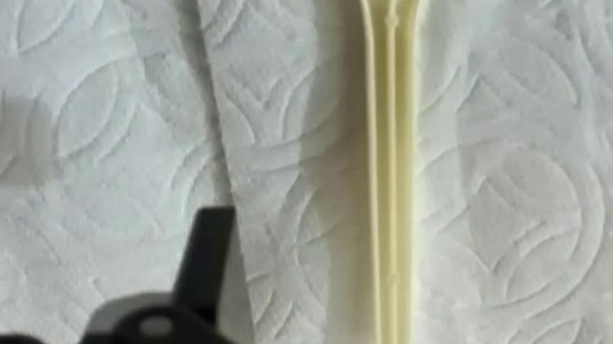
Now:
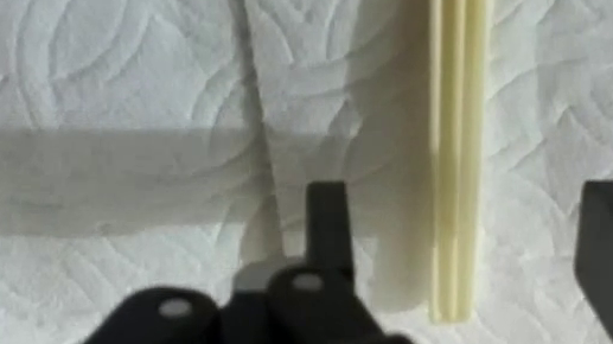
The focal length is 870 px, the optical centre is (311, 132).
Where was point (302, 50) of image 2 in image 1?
[263, 132]
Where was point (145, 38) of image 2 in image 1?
[132, 123]
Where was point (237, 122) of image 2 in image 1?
[209, 192]
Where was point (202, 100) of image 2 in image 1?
[179, 173]
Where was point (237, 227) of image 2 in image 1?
hidden
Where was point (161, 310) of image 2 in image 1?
on the gripper
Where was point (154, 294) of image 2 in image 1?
on the gripper
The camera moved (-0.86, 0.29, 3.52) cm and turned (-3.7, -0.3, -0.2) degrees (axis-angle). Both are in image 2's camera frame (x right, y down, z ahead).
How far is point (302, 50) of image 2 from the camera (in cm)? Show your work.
In image 1: (263, 132)
Lens distortion: small
Without the rotation = (263, 132) rotated by (3.7, 0.3, 0.2) degrees = (268, 76)
Parallax in x = 268 - 302 = -34 px
Pixels from centre = 268 - 311 = -43 px
Depth = (focal length · move right - pixels from centre · move ahead) / parallax = (870 · (-0.86) - (-43) · 3.52) / (-34) = (-748.2 - (-151.36)) / (-34) = -596.84 / (-34) = 17.6 cm
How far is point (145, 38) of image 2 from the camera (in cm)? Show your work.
In image 1: (132, 123)
Lens distortion: small
Without the rotation = (132, 123) rotated by (3.7, 0.3, 0.2) degrees = (136, 66)
Parallax in y = 66 - 38 = 28 px
Pixels from centre = 66 - 132 = -66 px
Depth = (focal length · move down - pixels from centre · move ahead) / parallax = (870 · 0.29 - (-66) · 3.52) / 28 = (252.3 - (-232.32)) / 28 = 484.62 / 28 = 17.3 cm
